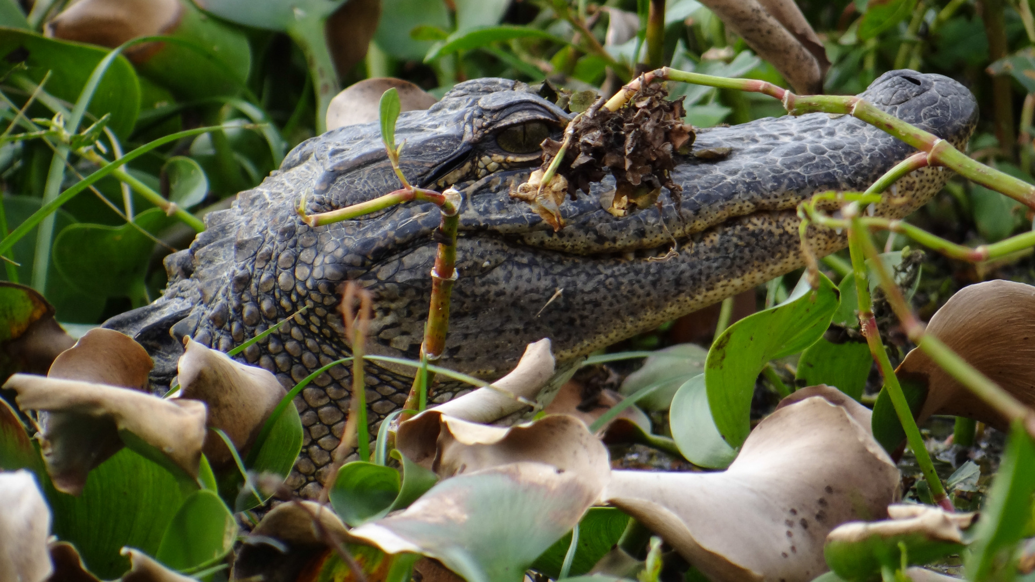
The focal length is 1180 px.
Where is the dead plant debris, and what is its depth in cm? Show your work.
Location: (614, 153)
Opposite edges: (525, 201), (684, 114)
Span in pixels = √((684 − 525)² + (201 − 114)²) = 181 px
Physical span ≈ 7.7 cm
Depth = focal length × physical span / span in pixels = 1180 × 7.7 / 181 = 50.2 cm
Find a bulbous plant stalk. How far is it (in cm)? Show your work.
Location: (440, 234)
Opposite edges: (384, 94), (425, 405)
Span in pixels = √((425 − 384)² + (405 − 94)²) = 314 px
Physical span ≈ 12.0 cm
Depth = focal length × physical span / span in pixels = 1180 × 12.0 / 314 = 45.1 cm
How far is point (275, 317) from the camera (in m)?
0.594
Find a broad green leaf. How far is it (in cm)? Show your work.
Location: (759, 350)
Opposite edges: (711, 410), (825, 276)
Span in pixels = √((825 − 711)² + (410 − 276)²) = 176 px
Physical span ≈ 7.3 cm
Depth = focal length × physical span / span in pixels = 1180 × 7.3 / 176 = 48.9 cm
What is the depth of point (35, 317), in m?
0.588
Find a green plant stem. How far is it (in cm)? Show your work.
Location: (887, 368)
Opposite edges: (856, 206), (949, 511)
Span in pixels = √((949 − 856)² + (511 − 206)²) = 319 px
Physical span ≈ 11.7 cm
Depth = focal length × physical span / span in pixels = 1180 × 11.7 / 319 = 43.3 cm
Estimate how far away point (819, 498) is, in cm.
40.7
